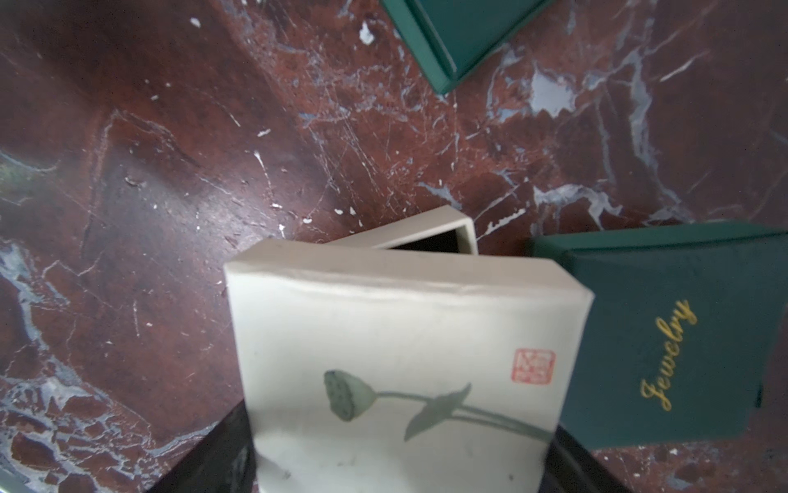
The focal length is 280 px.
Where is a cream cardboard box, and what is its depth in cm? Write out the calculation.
Location: (406, 356)
Edge pixels: (240, 366), (572, 366)
Apparent size = 572 - 240 = 332 px
Actual size: about 8.6 cm
Distance = focal length * actual size / apparent size = 280 * 8.6 / 332 = 7.3 cm
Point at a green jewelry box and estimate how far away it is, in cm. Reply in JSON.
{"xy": [688, 286], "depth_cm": 9.8}
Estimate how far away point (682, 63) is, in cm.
11.3
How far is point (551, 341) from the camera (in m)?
0.064
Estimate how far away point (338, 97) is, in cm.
11.3
